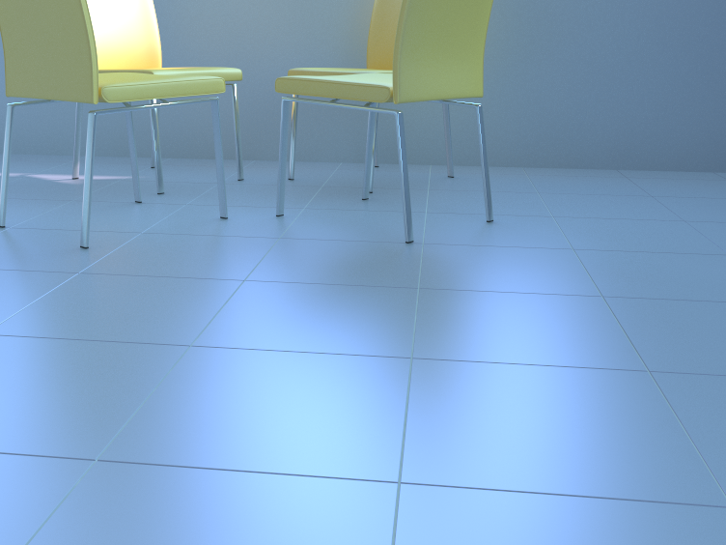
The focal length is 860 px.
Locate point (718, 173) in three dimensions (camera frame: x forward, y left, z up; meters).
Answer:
(3.27, -1.33, 0.37)

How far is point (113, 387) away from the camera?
46.9 inches

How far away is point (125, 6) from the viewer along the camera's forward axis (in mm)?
2925

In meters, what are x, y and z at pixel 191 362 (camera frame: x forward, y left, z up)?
(1.29, 0.26, -0.14)

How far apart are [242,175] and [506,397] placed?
1.92 meters

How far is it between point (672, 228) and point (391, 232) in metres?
0.75

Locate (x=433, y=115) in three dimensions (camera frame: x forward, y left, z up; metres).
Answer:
(3.33, -0.27, 0.61)

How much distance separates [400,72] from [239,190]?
0.91 meters

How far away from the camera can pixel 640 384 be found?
1255 mm

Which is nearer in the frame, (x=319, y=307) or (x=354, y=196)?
(x=319, y=307)

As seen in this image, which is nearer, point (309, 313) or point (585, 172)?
point (309, 313)

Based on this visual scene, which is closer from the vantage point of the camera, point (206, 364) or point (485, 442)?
point (485, 442)

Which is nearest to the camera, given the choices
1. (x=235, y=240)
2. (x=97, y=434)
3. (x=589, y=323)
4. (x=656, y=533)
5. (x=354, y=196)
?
(x=656, y=533)

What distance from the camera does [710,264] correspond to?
1937 millimetres

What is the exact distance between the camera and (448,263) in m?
1.90

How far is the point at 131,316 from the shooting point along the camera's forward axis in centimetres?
150

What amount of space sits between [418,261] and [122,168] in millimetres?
1670

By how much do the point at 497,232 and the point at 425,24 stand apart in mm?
557

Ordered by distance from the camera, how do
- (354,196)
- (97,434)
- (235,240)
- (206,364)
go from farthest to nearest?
(354,196), (235,240), (206,364), (97,434)

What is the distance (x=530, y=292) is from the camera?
1.70m

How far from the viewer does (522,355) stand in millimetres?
1358

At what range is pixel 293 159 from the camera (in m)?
2.95

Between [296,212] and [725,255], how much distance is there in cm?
111
